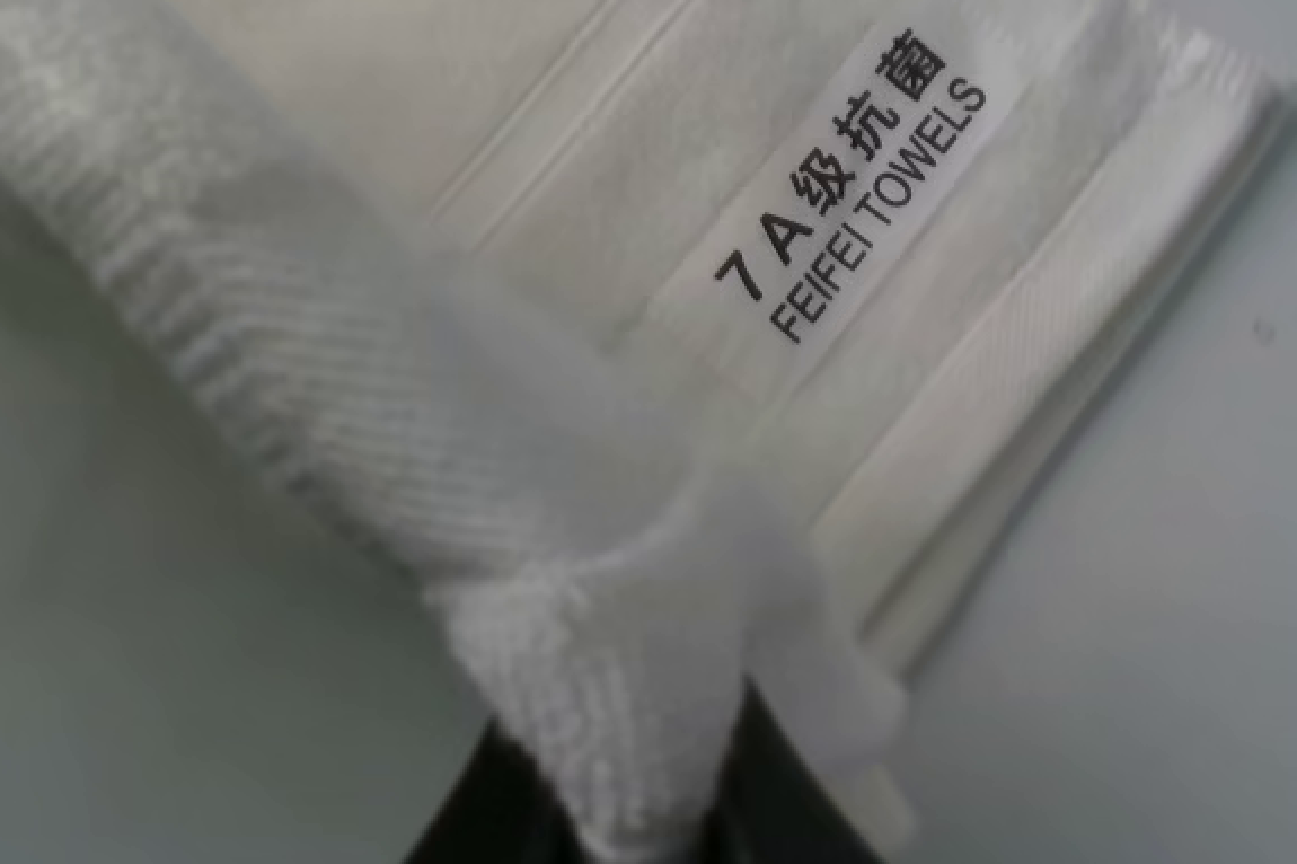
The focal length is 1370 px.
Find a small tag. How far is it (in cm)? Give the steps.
Position in the image: (797, 253)
Edge pixels: (711, 363), (975, 28)
Apparent span = √((975 - 711)² + (363 - 28)²) = 427 px
Physical span ≈ 7.9 cm
Distance = focal length · physical span / apparent span = 1370 · 7.9 / 427 = 25.3 cm
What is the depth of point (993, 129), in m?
0.25
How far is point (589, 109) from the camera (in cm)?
25.2
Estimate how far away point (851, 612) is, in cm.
24.8
